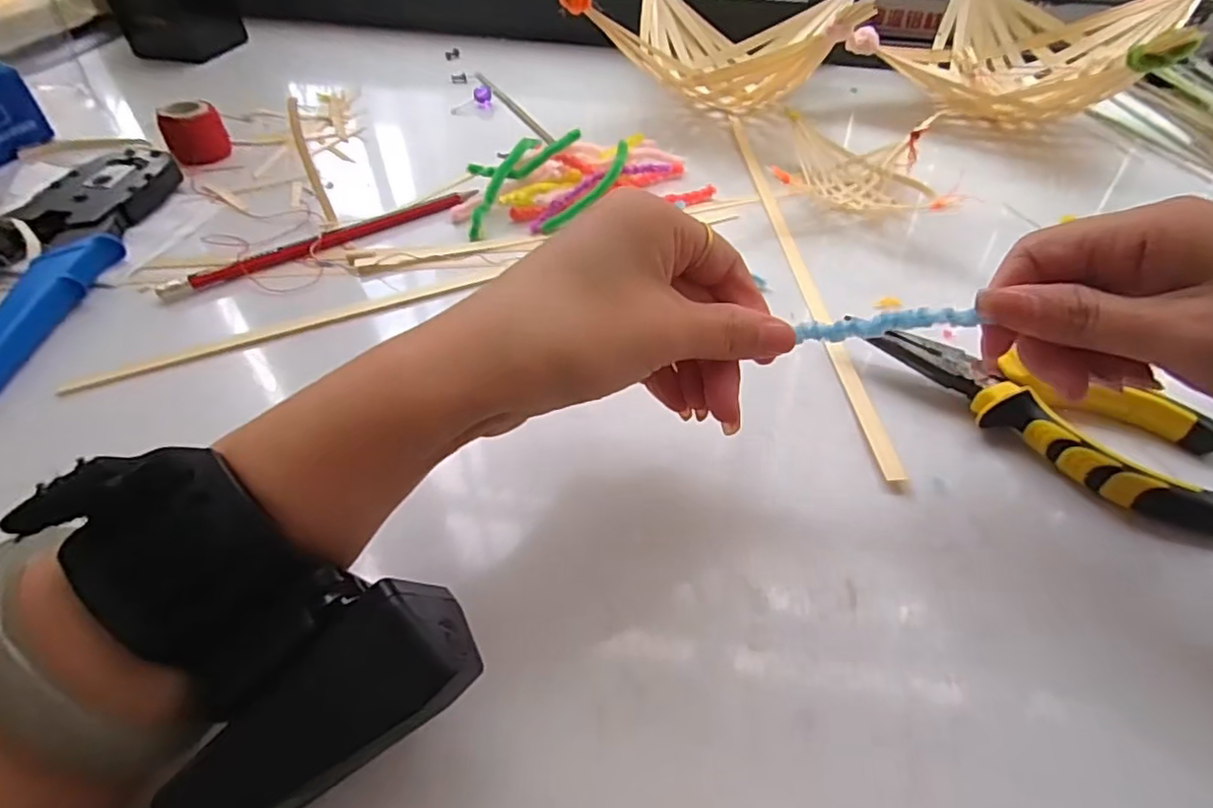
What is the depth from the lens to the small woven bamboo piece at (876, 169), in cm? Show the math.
Edge pixels: (784, 113), (955, 201)
True size across the line of sight ≈ 13.0 cm
Size in the image = √((955 - 784)² + (201 - 113)²) = 192 px
Focal length ≈ 630 px
Distance from the camera = focal length · true size / size in the image = 630 · 13.0 / 192 = 42.7 cm
